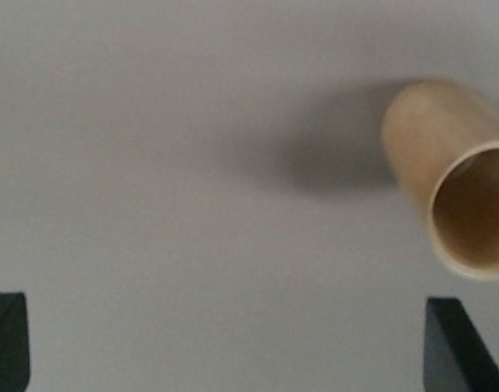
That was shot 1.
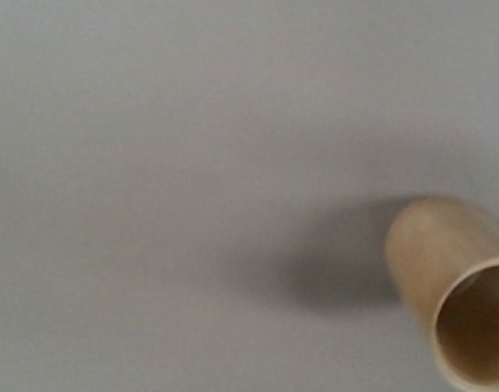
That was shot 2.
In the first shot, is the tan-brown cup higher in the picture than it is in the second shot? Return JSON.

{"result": "yes"}

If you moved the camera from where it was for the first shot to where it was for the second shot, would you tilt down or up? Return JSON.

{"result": "up"}

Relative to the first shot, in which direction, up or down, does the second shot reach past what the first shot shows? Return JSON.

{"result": "up"}

